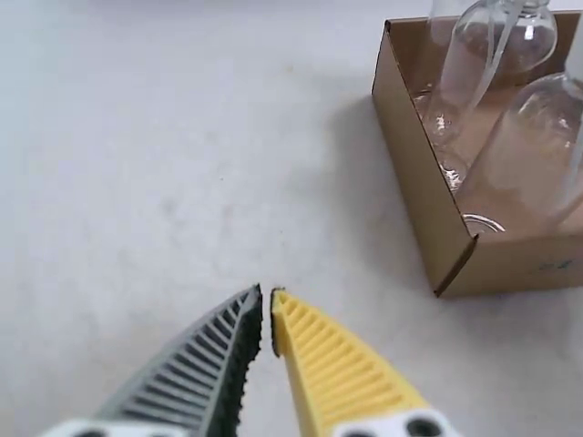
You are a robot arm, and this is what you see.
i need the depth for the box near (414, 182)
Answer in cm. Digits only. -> 20.7
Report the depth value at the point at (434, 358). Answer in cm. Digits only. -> 17.8
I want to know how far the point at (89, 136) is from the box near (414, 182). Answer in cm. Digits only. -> 19.4
